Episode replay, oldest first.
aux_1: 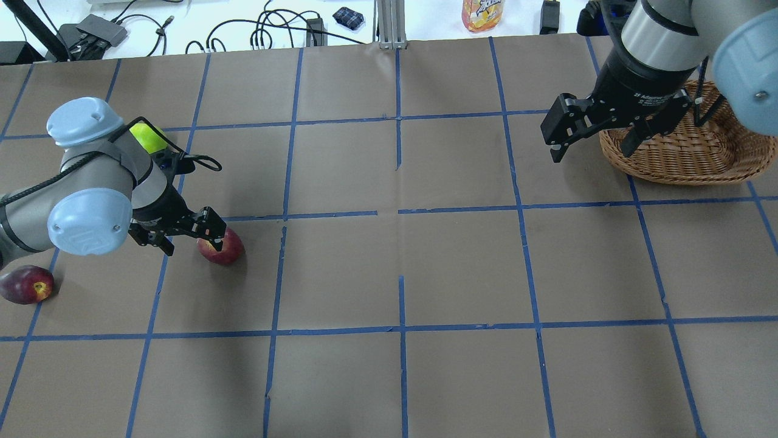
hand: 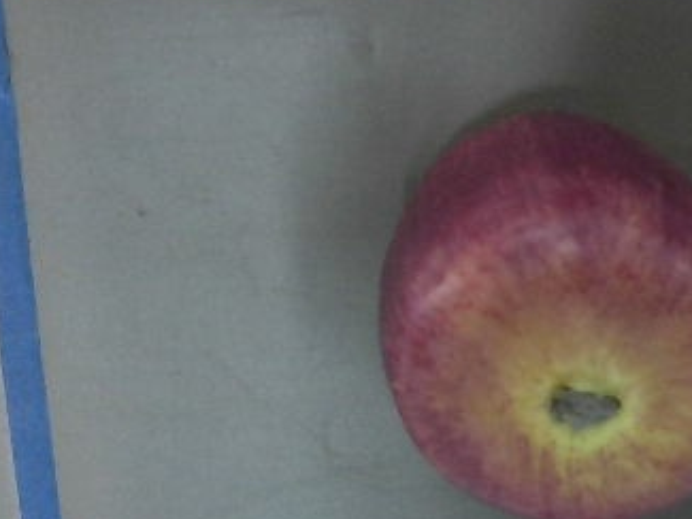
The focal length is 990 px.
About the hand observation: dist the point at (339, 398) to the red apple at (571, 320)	0.089 m
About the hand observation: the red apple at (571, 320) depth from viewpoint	0.166 m
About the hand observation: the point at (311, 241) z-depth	0.229 m
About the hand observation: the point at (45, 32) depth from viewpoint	0.220 m
